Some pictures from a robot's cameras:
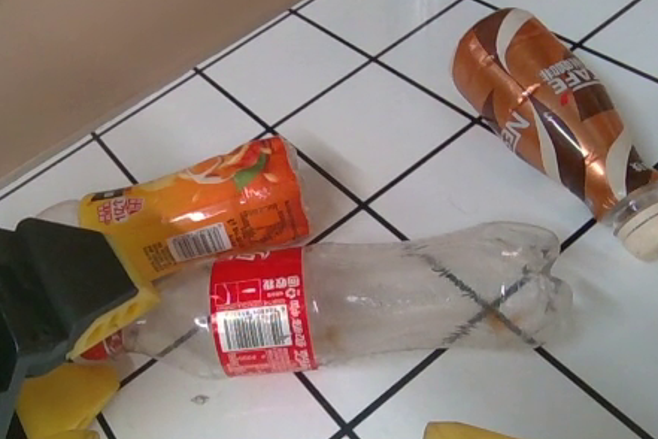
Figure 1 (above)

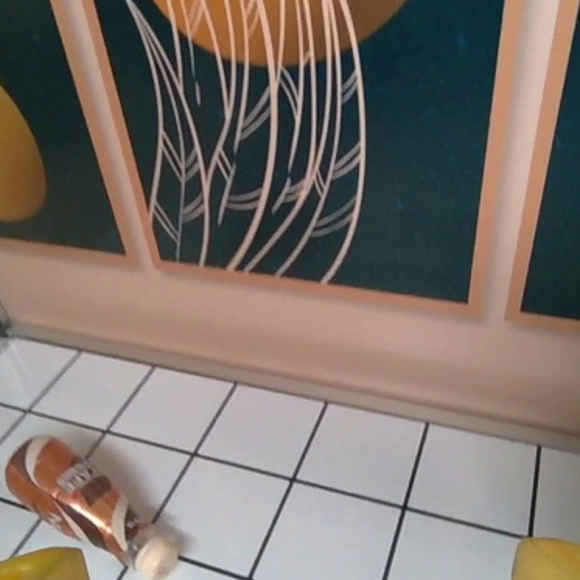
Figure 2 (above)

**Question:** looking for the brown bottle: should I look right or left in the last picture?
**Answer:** left

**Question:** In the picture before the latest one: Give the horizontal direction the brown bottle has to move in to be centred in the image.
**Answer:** left

